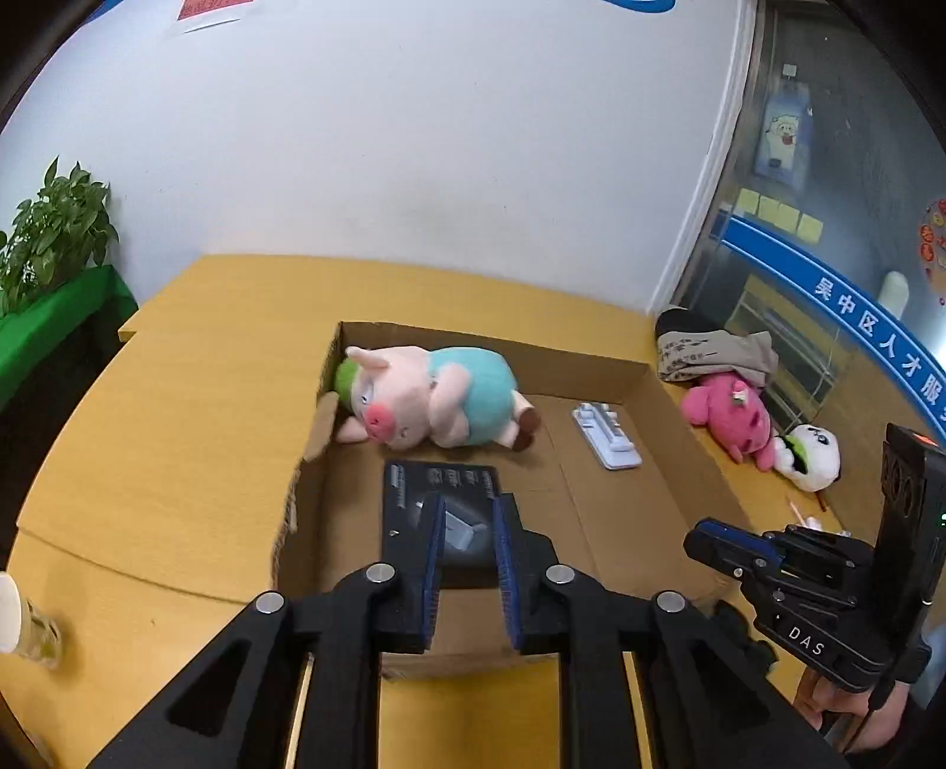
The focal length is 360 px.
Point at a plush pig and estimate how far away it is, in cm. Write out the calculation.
Location: (458, 396)
Endpoints: (437, 444), (438, 350)
Apparent size = √((438 - 437)² + (444 - 350)²) = 94 px
True size ≈ 9.4 cm
Distance from the camera = focal length × true size / apparent size = 360 × 9.4 / 94 = 36.0 cm
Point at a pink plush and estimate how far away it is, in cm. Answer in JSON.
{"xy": [724, 404], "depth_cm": 54.2}
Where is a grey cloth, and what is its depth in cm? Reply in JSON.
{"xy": [684, 354], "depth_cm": 66.6}
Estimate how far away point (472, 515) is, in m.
0.28
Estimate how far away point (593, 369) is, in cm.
50.5
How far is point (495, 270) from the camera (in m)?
0.91
